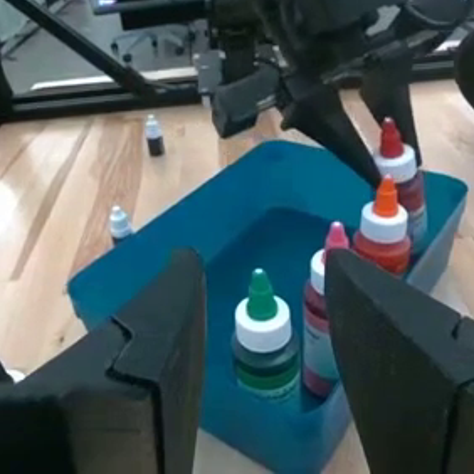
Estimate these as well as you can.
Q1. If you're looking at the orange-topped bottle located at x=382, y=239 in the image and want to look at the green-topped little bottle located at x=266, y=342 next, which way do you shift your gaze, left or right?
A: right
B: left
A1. B

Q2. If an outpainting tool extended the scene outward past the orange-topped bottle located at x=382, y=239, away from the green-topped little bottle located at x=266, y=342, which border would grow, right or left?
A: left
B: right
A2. B

